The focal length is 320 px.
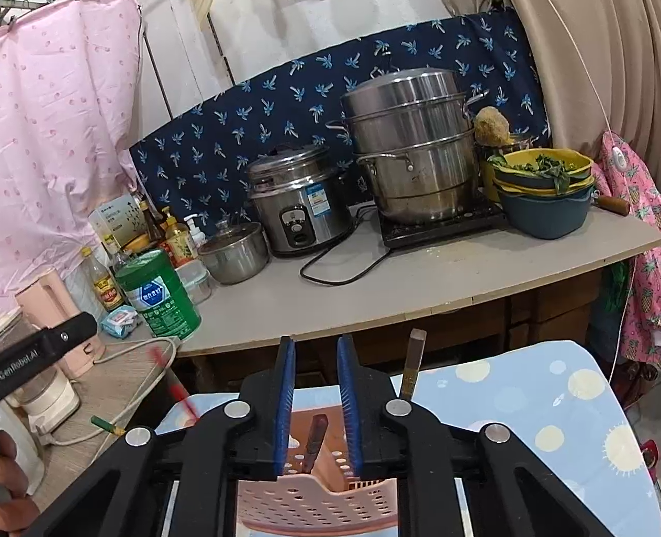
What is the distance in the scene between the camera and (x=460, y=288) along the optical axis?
0.520 meters

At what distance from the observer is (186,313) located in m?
0.640

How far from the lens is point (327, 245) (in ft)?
2.759

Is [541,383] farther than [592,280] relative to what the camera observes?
No

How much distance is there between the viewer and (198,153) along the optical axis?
1.012 metres

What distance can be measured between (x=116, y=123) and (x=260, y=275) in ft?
2.614

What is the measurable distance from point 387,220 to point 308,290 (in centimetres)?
25.1

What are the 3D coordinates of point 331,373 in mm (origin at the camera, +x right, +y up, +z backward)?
(4, -245, -730)

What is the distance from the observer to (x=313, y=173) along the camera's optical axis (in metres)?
0.774

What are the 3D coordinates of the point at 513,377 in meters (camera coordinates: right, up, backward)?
(0.237, -0.139, -0.354)

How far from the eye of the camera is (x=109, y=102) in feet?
2.751

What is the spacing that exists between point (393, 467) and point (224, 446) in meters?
0.039

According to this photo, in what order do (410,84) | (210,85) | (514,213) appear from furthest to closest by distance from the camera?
(210,85)
(514,213)
(410,84)

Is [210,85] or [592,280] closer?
[592,280]

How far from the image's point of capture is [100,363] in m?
0.580

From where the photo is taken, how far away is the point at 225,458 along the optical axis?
6.0cm

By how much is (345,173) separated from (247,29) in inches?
25.31

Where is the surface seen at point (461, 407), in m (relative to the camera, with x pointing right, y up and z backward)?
(0.162, -0.169, -0.348)

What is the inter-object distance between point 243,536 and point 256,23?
4.326 ft

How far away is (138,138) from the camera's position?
1.057 metres

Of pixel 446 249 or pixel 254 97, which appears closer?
pixel 446 249

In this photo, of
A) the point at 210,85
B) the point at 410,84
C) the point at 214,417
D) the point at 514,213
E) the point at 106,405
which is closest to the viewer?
the point at 214,417

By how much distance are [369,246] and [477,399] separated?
1.592 ft
